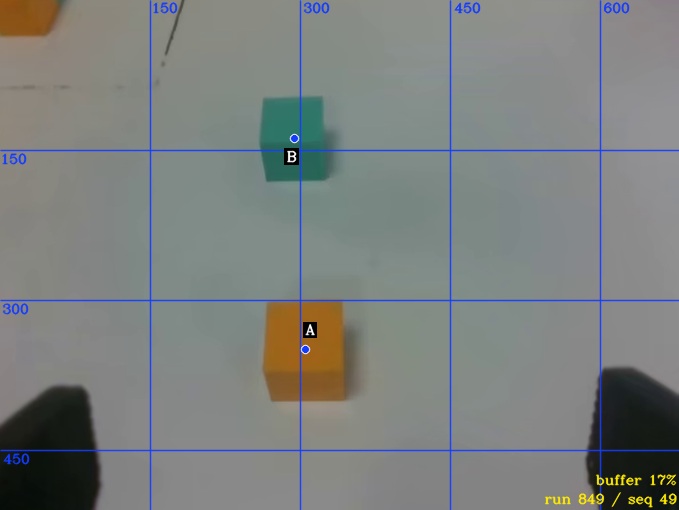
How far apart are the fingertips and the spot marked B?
Distance from the claw tips to the spot marked B is estimated at 13.2 inches.
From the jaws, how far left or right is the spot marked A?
The lateral move that lines the hand up with the spot marked A is 0.2 inches left.
